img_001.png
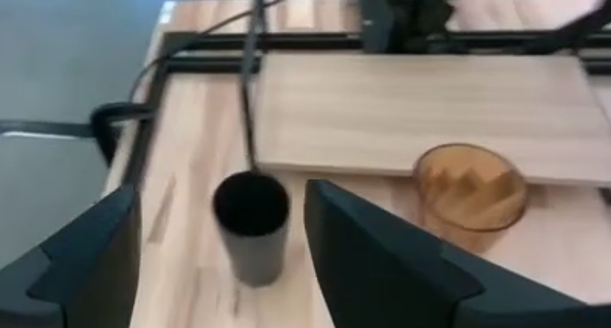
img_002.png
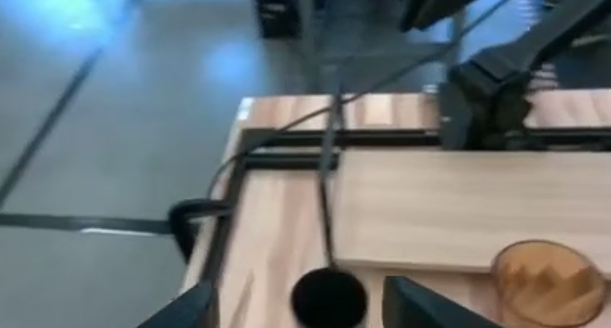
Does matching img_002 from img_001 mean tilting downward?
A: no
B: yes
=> A: no
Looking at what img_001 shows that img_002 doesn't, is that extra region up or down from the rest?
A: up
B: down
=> B: down
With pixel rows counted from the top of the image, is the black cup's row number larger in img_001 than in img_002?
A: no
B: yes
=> A: no
